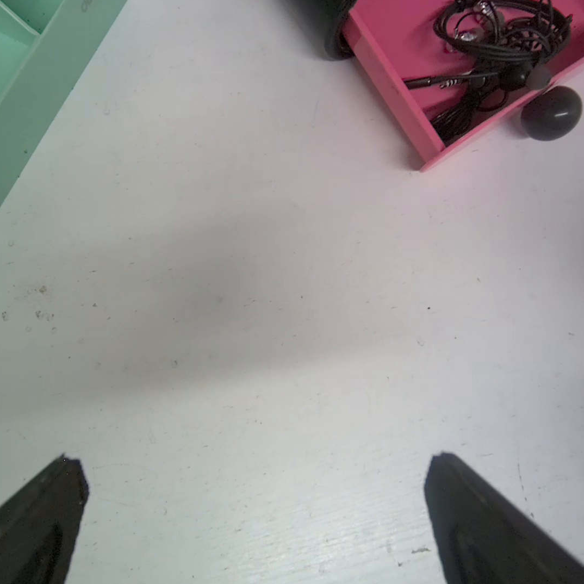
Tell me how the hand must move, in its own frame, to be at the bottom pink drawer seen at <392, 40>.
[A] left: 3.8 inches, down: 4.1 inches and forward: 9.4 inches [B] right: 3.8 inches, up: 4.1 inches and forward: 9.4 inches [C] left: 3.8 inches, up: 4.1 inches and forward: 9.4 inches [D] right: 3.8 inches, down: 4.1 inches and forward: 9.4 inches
[B] right: 3.8 inches, up: 4.1 inches and forward: 9.4 inches
